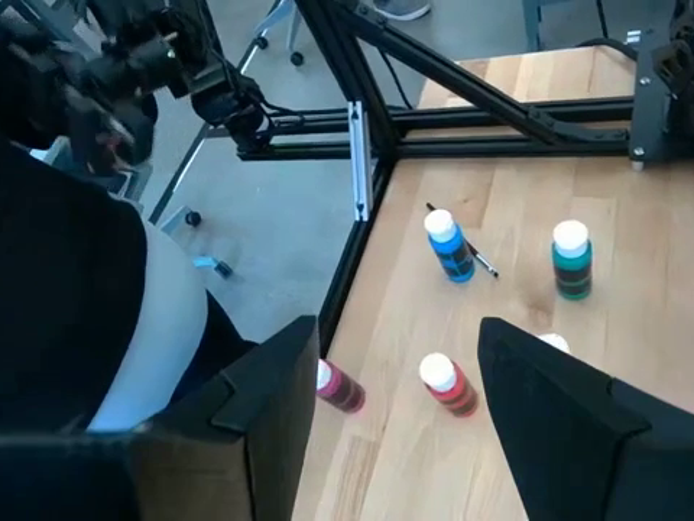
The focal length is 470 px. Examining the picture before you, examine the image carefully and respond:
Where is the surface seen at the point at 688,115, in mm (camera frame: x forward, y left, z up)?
(449, -337, 143)

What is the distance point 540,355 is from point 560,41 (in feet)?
6.56

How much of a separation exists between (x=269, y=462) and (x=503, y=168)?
1.871 feet

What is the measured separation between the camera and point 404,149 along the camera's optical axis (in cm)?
65.0

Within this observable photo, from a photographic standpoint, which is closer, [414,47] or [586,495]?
[586,495]

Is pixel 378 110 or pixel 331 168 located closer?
pixel 378 110

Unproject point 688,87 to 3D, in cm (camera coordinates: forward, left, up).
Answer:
(42.2, -31.7, 16.0)

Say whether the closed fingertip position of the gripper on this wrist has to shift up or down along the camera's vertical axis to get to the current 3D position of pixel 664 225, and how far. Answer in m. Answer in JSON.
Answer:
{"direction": "up", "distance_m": 0.054}

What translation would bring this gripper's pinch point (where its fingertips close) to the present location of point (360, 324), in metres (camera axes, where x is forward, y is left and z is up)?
(0.445, -0.003, -0.058)

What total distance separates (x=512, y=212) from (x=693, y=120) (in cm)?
19.4

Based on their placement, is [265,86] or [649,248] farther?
[265,86]

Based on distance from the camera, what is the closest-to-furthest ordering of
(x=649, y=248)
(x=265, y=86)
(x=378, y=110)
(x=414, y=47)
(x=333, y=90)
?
(x=649, y=248) < (x=414, y=47) < (x=378, y=110) < (x=333, y=90) < (x=265, y=86)

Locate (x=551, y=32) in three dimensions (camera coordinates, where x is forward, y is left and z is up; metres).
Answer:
(1.768, -0.788, 0.877)

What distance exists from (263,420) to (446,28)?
234.6cm

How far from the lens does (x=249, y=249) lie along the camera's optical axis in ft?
6.30

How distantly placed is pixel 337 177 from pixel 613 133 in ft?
4.80

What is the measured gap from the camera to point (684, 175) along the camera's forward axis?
479 millimetres

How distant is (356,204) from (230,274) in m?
1.36

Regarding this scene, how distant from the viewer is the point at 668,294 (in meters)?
0.43

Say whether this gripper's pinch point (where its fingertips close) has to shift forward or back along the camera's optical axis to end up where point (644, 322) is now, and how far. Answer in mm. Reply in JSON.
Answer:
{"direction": "forward", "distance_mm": 318}

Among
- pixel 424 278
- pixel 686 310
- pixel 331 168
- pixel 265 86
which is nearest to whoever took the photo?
pixel 686 310

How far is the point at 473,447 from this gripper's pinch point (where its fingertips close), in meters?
0.38

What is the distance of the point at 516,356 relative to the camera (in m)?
0.08

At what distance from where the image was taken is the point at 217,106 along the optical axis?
27.27 inches

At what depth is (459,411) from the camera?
0.44 meters

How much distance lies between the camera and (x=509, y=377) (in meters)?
0.09

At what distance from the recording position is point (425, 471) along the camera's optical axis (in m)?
0.44
